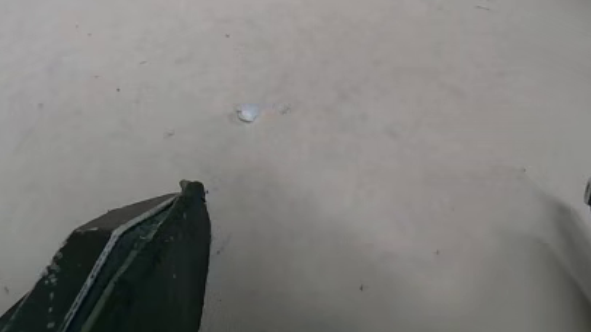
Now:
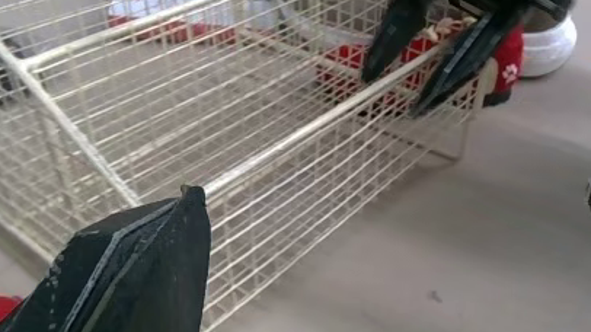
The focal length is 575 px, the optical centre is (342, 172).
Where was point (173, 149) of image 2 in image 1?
out of view
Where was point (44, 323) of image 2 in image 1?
on the gripper
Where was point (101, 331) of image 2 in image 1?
on the gripper
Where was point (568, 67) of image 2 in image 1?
out of view
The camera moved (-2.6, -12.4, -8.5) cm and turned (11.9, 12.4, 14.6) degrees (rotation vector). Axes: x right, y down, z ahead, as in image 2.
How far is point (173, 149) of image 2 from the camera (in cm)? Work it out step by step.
In image 1: out of view, so can't triangulate
Depth by eye ~ 37.1 cm
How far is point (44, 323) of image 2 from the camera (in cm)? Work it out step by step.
In image 1: it moves with the camera, so can't triangulate
Depth by eye ~ 6.0 cm
